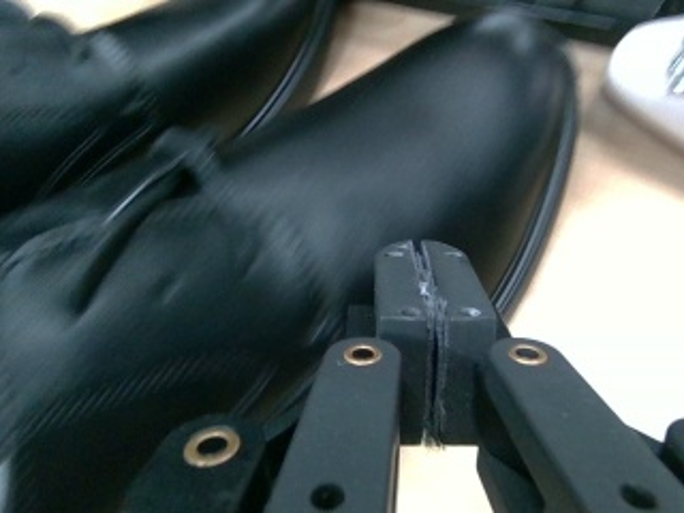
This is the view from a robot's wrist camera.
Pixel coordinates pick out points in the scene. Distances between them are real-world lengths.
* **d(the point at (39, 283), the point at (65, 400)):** 2.2 cm.
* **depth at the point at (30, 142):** 16.5 cm.
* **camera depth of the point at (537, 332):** 15.2 cm.
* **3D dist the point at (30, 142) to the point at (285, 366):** 13.1 cm.
